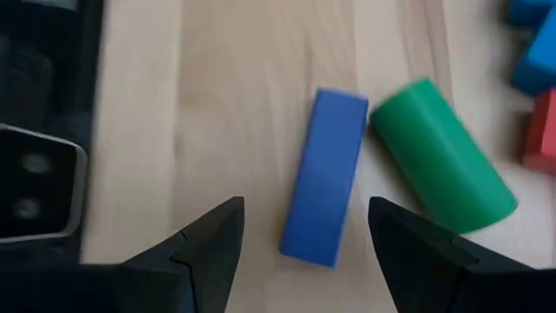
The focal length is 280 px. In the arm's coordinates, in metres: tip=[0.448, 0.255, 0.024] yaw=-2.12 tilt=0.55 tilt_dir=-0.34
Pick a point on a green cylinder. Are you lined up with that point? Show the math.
Green cylinder: at (443, 156)
Going straight down, the gripper lands at: (309, 205)
Gap right in the image ≈ 0.053 m
Gap up in the image ≈ 0.018 m
Image right, in the arm's axes = (cos(yaw), sin(yaw)) = (cos(-2.12), sin(-2.12)) = (-0.522, -0.853)
Image up, in the arm's axes = (-sin(yaw), cos(yaw)) = (0.853, -0.522)
Move = gap right × image right + gap up × image up = 0.053 × (-0.522, -0.853) + 0.018 × (0.853, -0.522) = (-0.012, -0.055) m
Target = tip + move = (0.448, 0.255) + (-0.012, -0.055) = (0.436, 0.200) m
Distance to move = √((-0.012)² + (-0.055)²) = 0.056 m
Lined up (within 0.02 m)? 0.056 ≥ 0.02, so no
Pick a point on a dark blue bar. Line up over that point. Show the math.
Dark blue bar: at (326, 177)
Going straight down, the gripper lands at: (309, 205)
Gap right in the image ≈ 0.007 m
Gap up in the image ≈ 0.011 m
Image right, in the arm's axes = (cos(yaw), sin(yaw)) = (cos(-2.12), sin(-2.12)) = (-0.522, -0.853)
Image up, in the arm's axes = (-sin(yaw), cos(yaw)) = (0.853, -0.522)
Move = gap right × image right + gap up × image up = 0.007 × (-0.522, -0.853) + 0.011 × (0.853, -0.522) = (0.006, -0.012) m
Target = tip + move = (0.448, 0.255) + (0.006, -0.012) = (0.454, 0.243) m
Distance to move = √(0.006² + (-0.012)²) = 0.013 m
Lined up already (within 0.02 m)? 0.013 < 0.02, so yes
